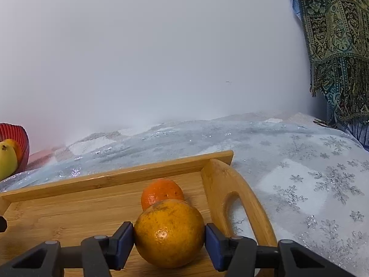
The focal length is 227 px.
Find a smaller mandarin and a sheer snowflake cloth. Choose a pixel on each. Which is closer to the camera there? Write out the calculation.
Smaller mandarin: at (162, 192), depth ≈ 19.9 cm
Sheer snowflake cloth: at (323, 176), depth ≈ 23.5 cm
Depths: 19.9 < 23.5
Answer: smaller mandarin
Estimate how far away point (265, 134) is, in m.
0.360
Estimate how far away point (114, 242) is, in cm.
10.3
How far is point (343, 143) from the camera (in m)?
0.298
